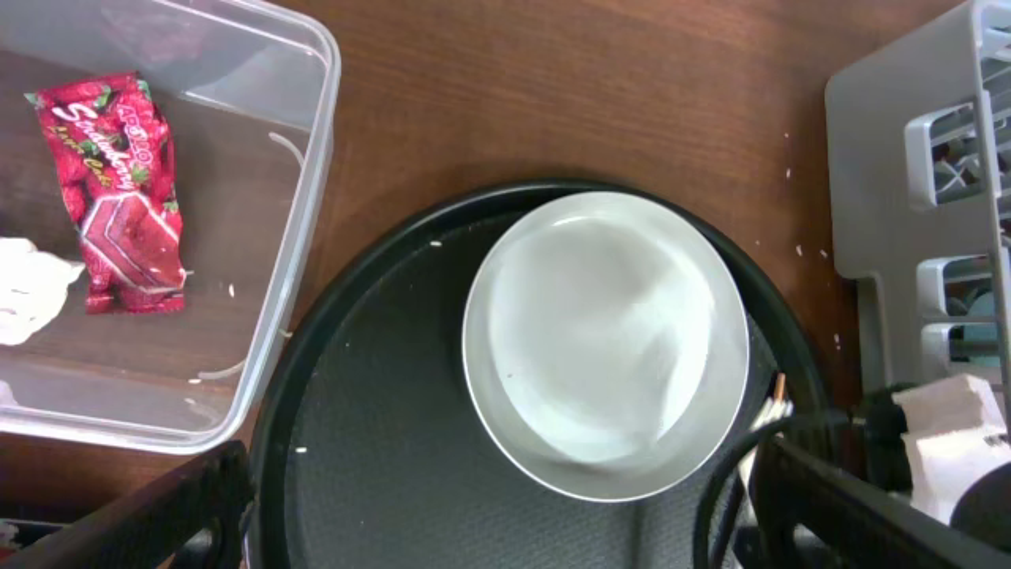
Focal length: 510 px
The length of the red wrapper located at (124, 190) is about 130 millimeters.
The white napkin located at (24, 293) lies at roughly 253 millimeters from the camera.
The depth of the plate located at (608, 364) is 329 millimeters.
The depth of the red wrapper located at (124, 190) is 273 millimeters.
